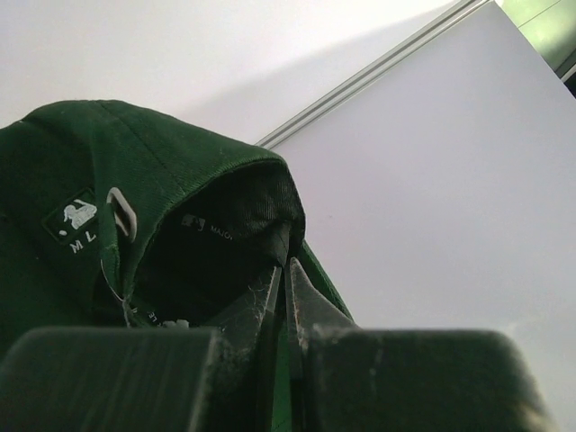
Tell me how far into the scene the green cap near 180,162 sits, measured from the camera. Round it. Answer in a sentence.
The distance between the lens and the green cap near 180,162 is 13 centimeters.
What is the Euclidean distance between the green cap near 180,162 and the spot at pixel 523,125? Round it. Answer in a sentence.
A string stretched from the green cap near 180,162 to the spot at pixel 523,125 would measure 82 centimeters.
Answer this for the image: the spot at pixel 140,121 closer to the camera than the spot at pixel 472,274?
Yes
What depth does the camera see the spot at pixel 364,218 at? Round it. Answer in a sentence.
Seen from the camera, the spot at pixel 364,218 lies at a depth of 84 centimeters.
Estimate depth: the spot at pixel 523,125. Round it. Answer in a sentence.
The z-distance from the camera to the spot at pixel 523,125 is 73 centimeters.
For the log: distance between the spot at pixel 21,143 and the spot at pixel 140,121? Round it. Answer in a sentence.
The Euclidean distance from the spot at pixel 21,143 to the spot at pixel 140,121 measures 8 centimeters.
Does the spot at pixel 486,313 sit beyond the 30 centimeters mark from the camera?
Yes
